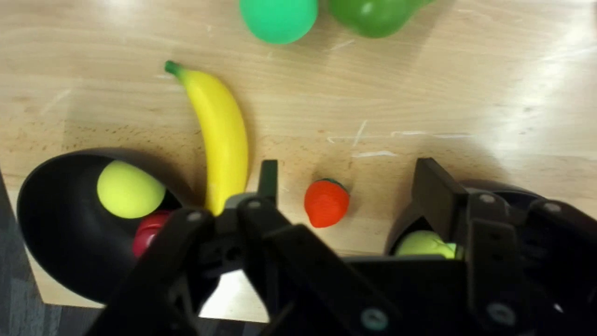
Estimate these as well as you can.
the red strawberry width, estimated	4.5 centimeters.
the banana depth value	30.7 centimeters.
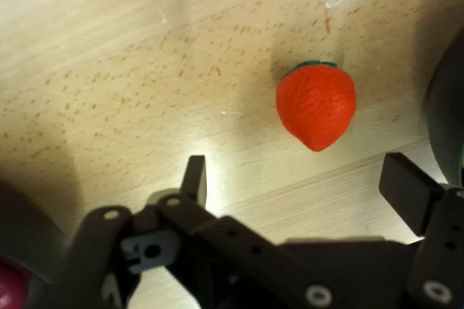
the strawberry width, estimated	4.4 centimeters.
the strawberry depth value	16.2 centimeters.
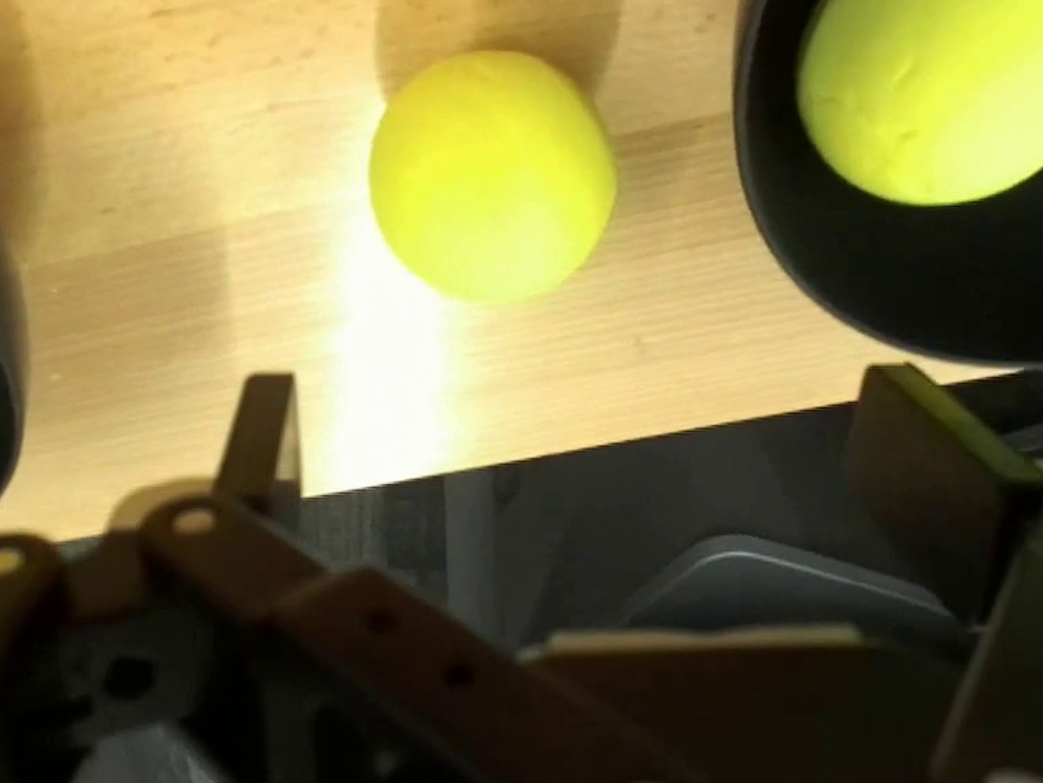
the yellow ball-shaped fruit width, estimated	5.7 centimeters.
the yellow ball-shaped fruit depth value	21.7 centimeters.
